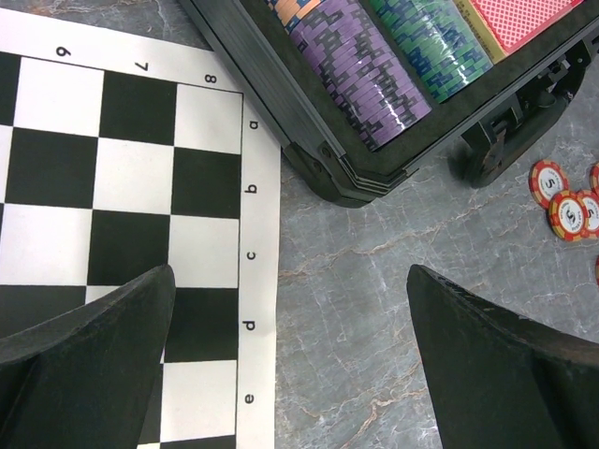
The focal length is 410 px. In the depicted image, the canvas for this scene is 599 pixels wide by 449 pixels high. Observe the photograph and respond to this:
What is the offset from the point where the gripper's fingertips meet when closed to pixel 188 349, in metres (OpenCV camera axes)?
(-0.052, 0.044, 0.052)

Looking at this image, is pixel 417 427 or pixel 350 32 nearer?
pixel 350 32

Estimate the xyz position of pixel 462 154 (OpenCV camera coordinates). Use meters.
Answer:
(0.117, -0.050, 0.290)

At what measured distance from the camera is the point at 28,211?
7.31 inches

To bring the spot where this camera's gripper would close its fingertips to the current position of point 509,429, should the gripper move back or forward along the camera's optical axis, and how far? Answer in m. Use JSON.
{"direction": "back", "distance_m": 0.069}

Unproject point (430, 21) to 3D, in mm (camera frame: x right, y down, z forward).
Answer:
(65, -101, 201)

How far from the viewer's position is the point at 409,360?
24.8 cm

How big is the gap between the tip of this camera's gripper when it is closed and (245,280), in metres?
0.074

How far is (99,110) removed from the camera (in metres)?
0.204

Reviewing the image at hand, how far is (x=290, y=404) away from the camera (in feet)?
0.713

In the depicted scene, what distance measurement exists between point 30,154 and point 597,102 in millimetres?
430

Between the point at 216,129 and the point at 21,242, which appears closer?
the point at 21,242

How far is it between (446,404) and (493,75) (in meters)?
0.188

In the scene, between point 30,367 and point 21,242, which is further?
point 21,242

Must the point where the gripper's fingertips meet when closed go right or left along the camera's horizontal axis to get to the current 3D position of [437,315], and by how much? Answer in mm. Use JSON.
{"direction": "right", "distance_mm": 44}

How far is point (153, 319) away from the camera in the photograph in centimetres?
12.7

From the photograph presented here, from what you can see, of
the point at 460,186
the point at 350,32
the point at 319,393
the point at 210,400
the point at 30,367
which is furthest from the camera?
the point at 460,186

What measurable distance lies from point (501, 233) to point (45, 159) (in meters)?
0.287

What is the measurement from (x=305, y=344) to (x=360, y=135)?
0.117m

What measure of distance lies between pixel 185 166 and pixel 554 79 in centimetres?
22.6

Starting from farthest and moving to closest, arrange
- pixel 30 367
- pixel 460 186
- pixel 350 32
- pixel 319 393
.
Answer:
pixel 460 186, pixel 319 393, pixel 350 32, pixel 30 367

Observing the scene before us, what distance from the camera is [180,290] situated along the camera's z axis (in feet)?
0.671

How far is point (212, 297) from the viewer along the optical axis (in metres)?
0.210

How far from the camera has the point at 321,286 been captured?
23.4cm

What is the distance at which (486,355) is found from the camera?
0.089m

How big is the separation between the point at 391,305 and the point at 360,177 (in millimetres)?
98

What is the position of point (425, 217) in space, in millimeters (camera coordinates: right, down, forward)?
(83, -5, 268)
